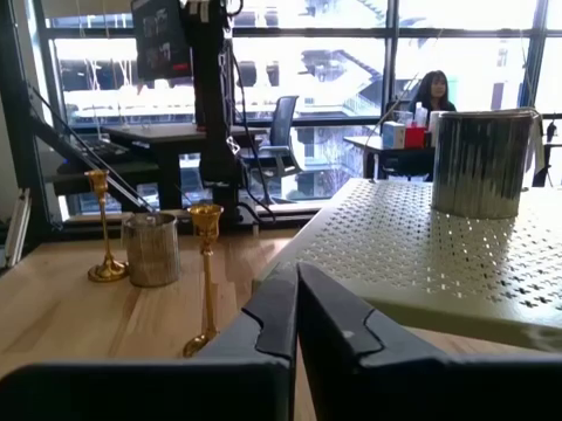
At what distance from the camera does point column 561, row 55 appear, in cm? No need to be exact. Approx. 366 cm.
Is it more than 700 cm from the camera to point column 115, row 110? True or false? False.
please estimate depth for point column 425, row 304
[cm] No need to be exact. Approx. 20 cm.
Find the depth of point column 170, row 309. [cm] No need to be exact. Approx. 49 cm.
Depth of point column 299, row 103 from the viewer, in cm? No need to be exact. Approx. 349 cm.
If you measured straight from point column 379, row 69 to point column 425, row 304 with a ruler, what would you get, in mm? Approx. 3665 mm.
